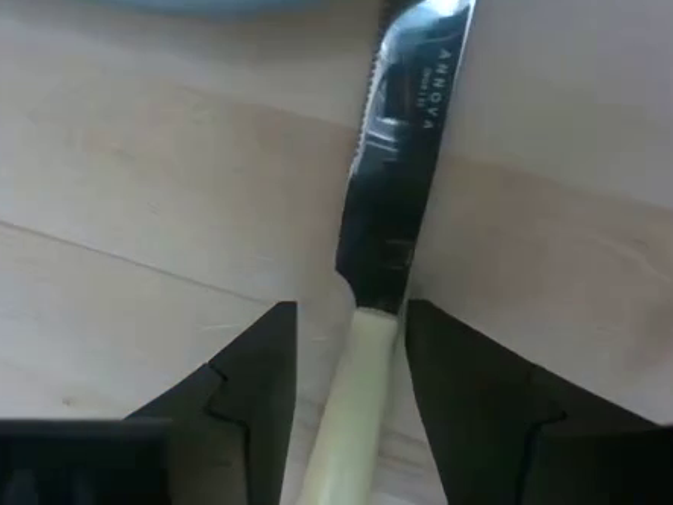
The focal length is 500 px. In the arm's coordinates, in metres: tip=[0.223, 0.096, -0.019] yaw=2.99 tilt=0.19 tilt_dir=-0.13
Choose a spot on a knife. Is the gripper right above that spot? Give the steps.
Knife: at (404, 125)
Going straight down, the gripper lands at: (355, 317)
Error right in the image ≈ 0.008 m
Error up in the image ≈ 0.043 m
Image right, in the arm's axes = (cos(yaw), sin(yaw)) = (cos(2.99), sin(2.99)) = (-0.989, 0.151)
Image up, in the arm's axes = (-sin(yaw), cos(yaw)) = (-0.151, -0.989)
Move = error right × image right + error up × image up = 0.008 × (-0.989, 0.151) + 0.043 × (-0.151, -0.989) = (-0.014, -0.041) m
Goal = tip + move = (0.223, 0.096) + (-0.014, -0.041) = (0.209, 0.055) m
Length of the move = √((-0.014)² + (-0.041)²) = 0.043 m
Lined up (within 0.02 m)? 0.043 ≥ 0.02, so no
